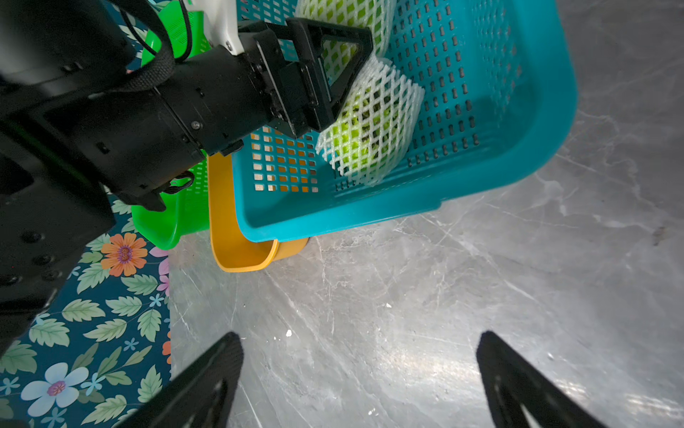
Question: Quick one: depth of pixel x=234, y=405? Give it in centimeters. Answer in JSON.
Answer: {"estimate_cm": 42.8}

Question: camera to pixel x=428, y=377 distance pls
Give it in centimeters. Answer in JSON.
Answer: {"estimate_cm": 23.1}

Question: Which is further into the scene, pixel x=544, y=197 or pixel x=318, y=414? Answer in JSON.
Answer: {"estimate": "pixel x=318, y=414"}

